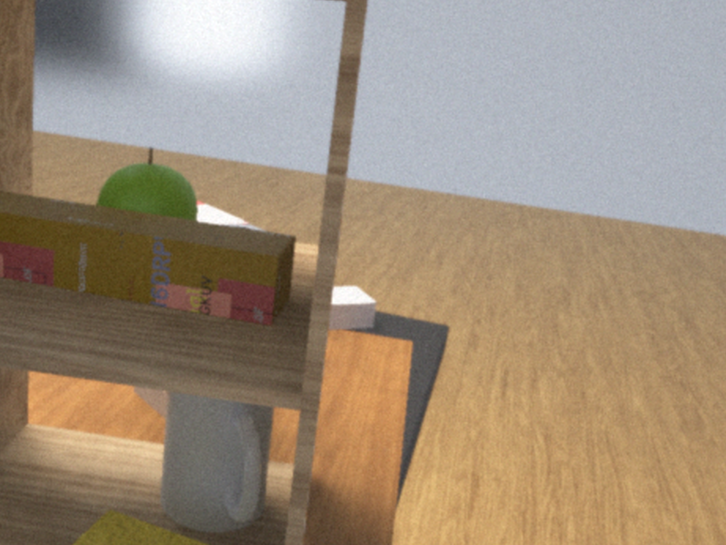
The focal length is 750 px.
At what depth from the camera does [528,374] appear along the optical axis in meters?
2.40

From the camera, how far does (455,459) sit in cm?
185.7

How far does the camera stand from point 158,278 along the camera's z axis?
372 mm

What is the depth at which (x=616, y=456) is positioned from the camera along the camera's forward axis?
6.541ft

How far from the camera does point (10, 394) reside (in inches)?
20.69

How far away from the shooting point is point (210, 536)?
481 millimetres

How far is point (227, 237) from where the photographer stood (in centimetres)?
38.3

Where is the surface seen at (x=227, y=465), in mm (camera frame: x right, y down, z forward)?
(-85, 120, 473)

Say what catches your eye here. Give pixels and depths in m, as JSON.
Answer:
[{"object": "mug", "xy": [214, 462], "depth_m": 0.470}]

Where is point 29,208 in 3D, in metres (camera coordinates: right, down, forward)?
(-0.180, -0.034, 0.386)

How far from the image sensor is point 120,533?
0.43 metres
